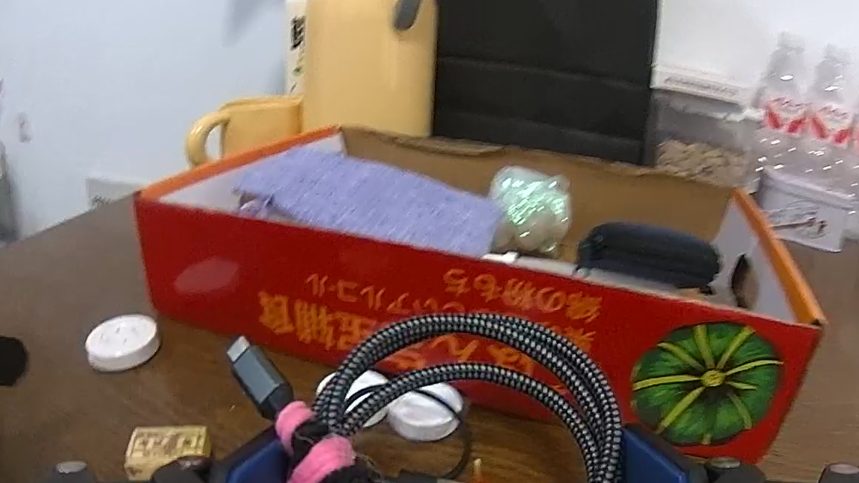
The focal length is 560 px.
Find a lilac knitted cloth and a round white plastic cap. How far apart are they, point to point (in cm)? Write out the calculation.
Lilac knitted cloth: at (327, 190), depth ≈ 30.4 cm
Round white plastic cap: at (124, 341), depth ≈ 24.5 cm
Gap across the image ≈ 12.7 cm
Depth gap = 30.4 − 24.5 = 5.9 cm
Distance = √(gap across the image² + depth gap²) = √(12.7² + 5.9²) = 14.0 cm
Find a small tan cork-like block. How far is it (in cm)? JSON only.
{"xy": [153, 446], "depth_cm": 18.1}
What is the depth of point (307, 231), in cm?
22.4
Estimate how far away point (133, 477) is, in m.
0.172
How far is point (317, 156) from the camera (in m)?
0.338
